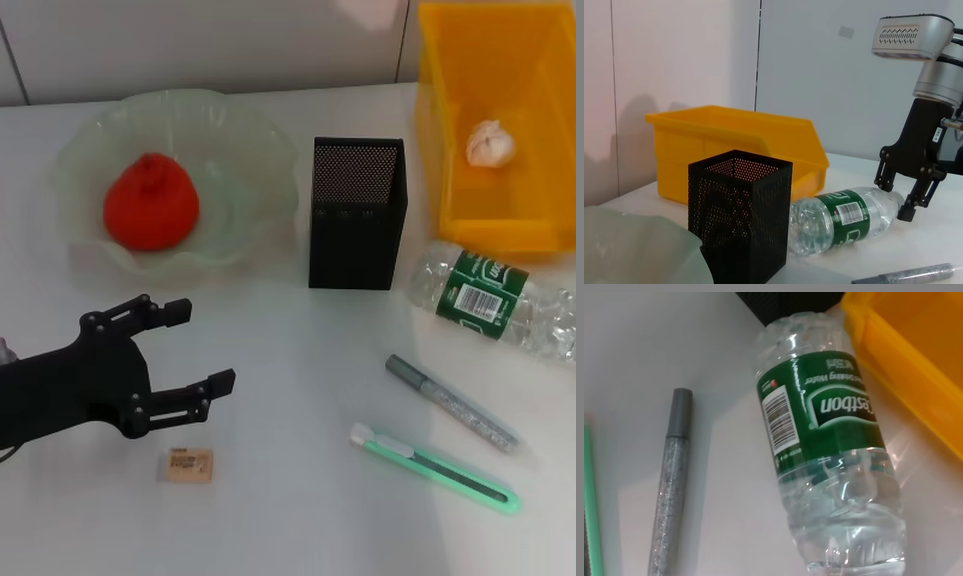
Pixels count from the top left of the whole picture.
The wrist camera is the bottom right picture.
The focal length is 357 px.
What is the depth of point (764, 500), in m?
0.22
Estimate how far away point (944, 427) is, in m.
0.19
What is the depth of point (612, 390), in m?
0.24
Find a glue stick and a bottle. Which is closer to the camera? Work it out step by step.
Glue stick: pixel (670, 487), depth ≈ 20.9 cm
Bottle: pixel (833, 445), depth ≈ 16.8 cm
Depths: 16.8 < 20.9
Closer: bottle
